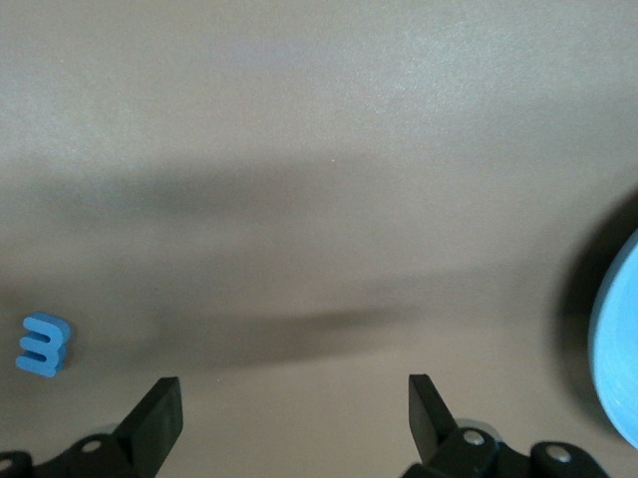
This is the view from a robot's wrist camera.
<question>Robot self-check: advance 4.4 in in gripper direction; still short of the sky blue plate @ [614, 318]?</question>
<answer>no</answer>
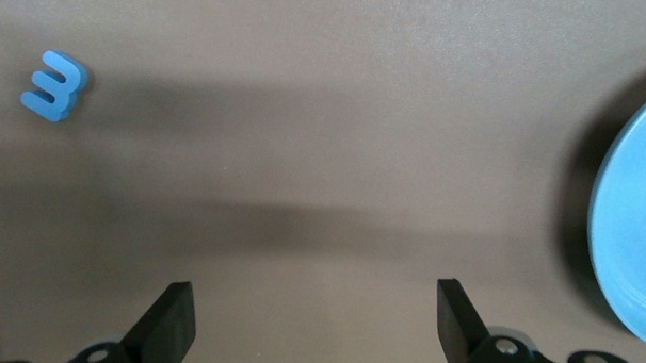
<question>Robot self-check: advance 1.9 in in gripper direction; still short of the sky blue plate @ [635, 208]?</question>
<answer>yes</answer>
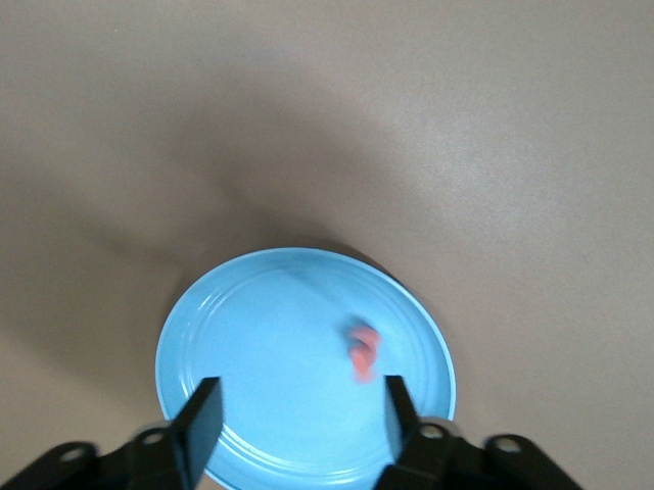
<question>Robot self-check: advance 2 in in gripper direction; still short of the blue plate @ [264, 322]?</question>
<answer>yes</answer>
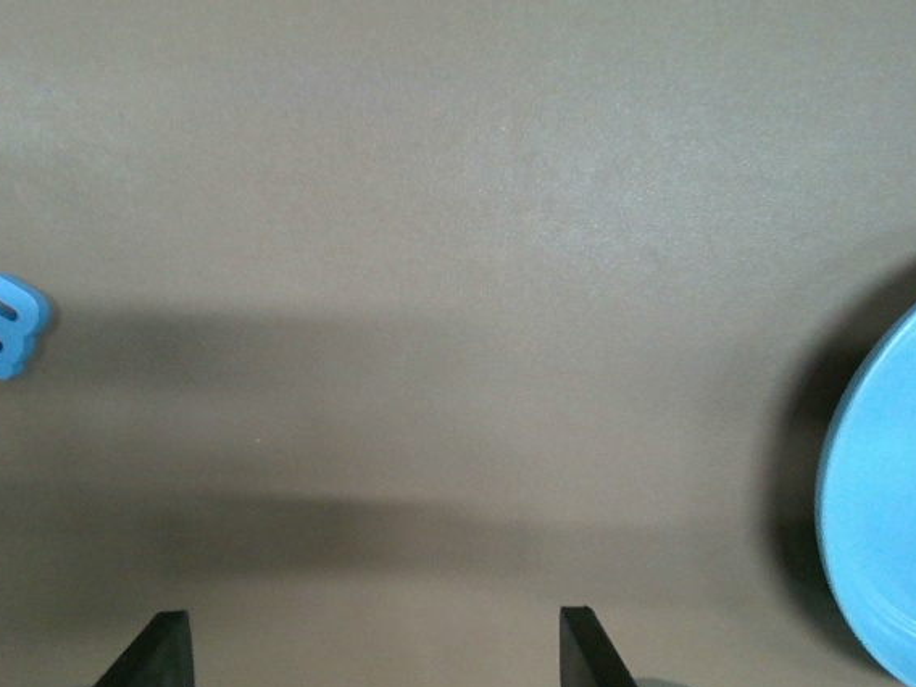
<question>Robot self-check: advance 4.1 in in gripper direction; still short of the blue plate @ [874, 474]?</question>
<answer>no</answer>
